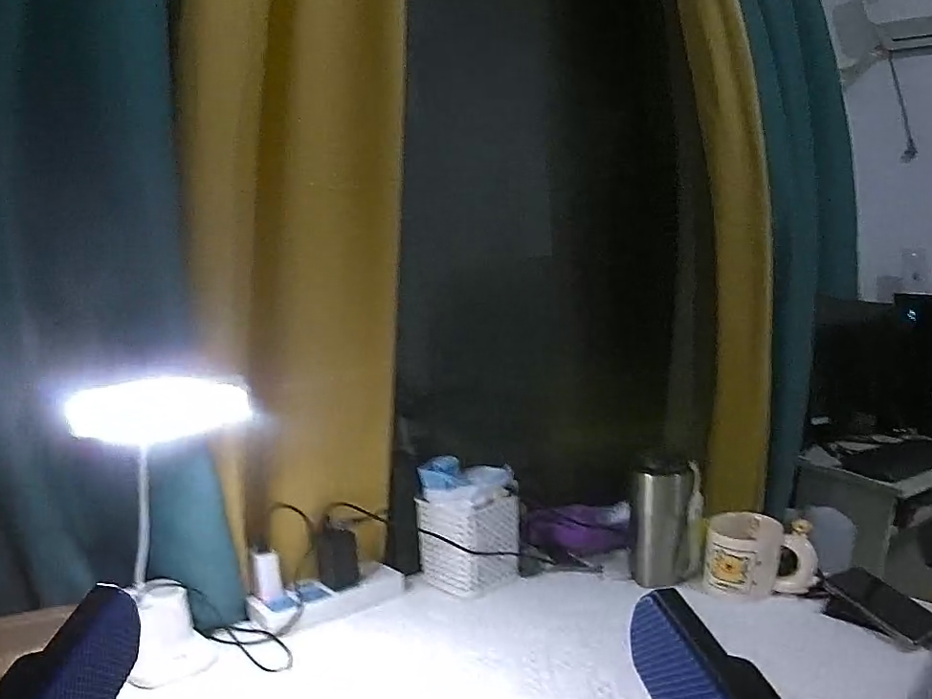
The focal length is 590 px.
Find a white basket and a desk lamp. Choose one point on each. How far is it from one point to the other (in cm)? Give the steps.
White basket: pixel (488, 529), depth: about 68.9 cm
Desk lamp: pixel (148, 412), depth: about 43.9 cm
Difference in the image plane: about 33.8 cm
Depth difference = 68.9 - 43.9 = 25.0 cm
Total distance = sqrt(difference in the image plane^2 + depth difference^2) = sqrt(33.8^2 + 25.0^2) = 42.0 cm
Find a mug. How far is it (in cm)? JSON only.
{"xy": [743, 546], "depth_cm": 56.3}
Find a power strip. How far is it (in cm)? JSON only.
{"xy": [377, 585], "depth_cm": 69.7}
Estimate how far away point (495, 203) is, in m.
0.867
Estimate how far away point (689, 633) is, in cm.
8.6
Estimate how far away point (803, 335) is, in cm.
92.9
